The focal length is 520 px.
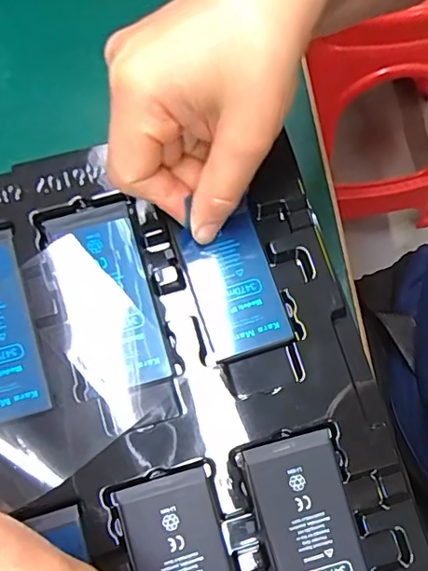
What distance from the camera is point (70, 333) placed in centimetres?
27.7

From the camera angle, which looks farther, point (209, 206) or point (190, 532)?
point (209, 206)

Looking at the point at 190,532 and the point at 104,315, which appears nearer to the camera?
the point at 190,532

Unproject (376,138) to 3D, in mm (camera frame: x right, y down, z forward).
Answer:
(381, -318, 1306)

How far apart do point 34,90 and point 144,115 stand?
258mm

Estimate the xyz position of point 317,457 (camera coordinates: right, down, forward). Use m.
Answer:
(0.049, 0.083, 0.238)

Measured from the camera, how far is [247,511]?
0.764ft

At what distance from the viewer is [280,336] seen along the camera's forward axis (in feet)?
0.88

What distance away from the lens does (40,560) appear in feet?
0.53

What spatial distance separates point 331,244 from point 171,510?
233 mm

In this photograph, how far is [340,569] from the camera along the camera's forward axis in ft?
0.71

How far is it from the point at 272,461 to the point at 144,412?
0.07 m

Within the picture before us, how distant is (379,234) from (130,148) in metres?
1.04

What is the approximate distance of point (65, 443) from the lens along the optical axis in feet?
0.82

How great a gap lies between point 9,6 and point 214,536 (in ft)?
1.47

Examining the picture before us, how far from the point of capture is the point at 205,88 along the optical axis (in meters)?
0.25

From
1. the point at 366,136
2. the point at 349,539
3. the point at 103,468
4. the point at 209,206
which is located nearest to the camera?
the point at 349,539

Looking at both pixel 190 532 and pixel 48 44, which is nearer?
pixel 190 532

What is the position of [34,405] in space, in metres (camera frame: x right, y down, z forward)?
(-0.087, 0.062, 0.263)

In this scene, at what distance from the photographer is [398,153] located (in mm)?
1337

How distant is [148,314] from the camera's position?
27.9cm

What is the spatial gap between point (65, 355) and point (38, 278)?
4.3 centimetres

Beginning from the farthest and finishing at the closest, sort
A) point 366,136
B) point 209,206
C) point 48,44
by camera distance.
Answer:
point 366,136 > point 48,44 > point 209,206
